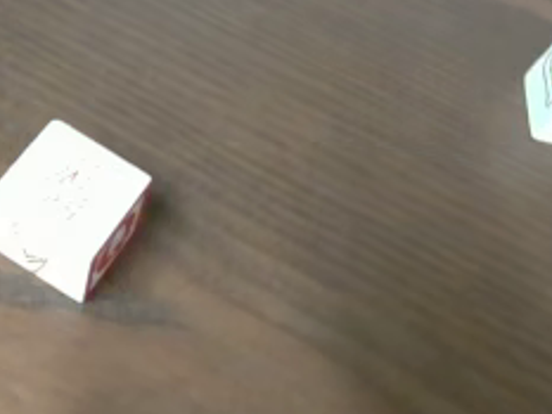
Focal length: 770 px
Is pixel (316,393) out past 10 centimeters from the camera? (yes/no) Yes
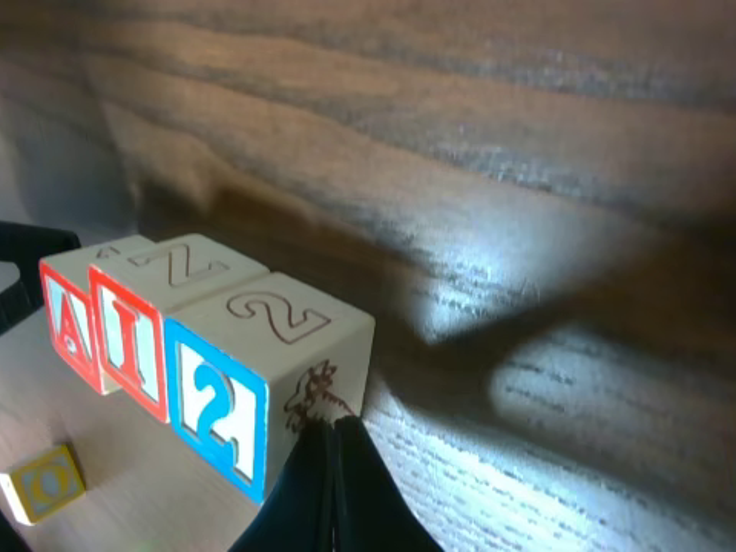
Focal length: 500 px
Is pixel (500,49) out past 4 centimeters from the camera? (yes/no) Yes
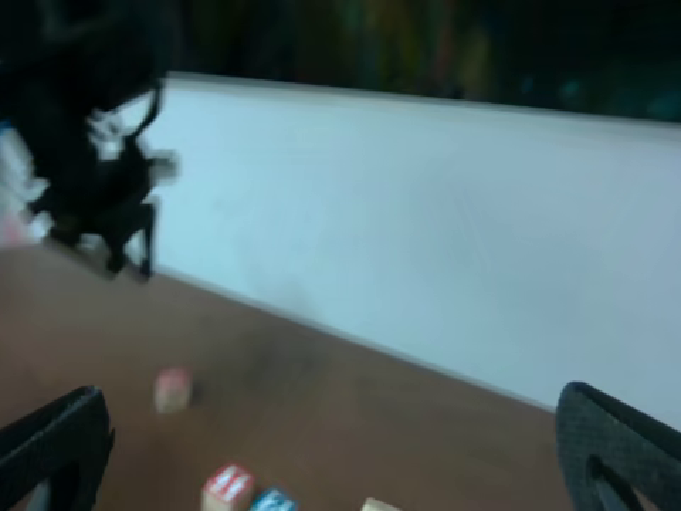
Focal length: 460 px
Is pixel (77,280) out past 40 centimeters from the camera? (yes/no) Yes
